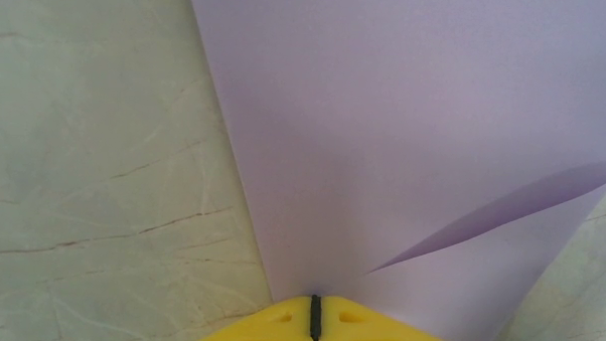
offset from gripper axis to the paper at (420, 79) - 21 mm to the right / 54 mm up
the paper at (420, 79) depth estimate - 78 mm
